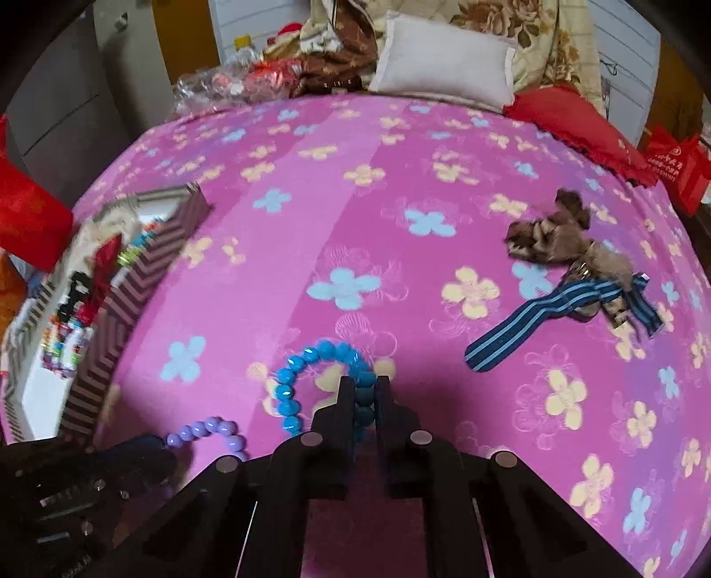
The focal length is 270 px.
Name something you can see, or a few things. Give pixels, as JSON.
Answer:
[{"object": "blue bead bracelet", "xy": [299, 366]}]

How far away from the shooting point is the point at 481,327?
6.33 inches

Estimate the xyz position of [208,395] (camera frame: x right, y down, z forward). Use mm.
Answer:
(-92, 49, 145)

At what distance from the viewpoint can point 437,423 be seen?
0.13 metres

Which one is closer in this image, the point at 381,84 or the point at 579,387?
the point at 579,387

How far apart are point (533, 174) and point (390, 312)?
0.29 metres

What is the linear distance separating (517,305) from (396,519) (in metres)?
0.15

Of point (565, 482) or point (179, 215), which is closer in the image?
point (565, 482)

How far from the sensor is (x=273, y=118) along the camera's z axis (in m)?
0.40

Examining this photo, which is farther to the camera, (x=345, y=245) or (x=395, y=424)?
(x=345, y=245)

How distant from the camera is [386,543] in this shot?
10.1 centimetres

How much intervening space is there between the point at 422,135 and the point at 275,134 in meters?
0.22

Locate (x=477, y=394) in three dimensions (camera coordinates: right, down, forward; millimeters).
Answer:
(67, 44, 139)

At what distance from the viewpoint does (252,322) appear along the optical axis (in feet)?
0.56

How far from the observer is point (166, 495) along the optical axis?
0.359 ft

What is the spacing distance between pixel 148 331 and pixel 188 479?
120 millimetres

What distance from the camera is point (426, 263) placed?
18.9 centimetres

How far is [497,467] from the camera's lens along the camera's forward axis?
6.2cm
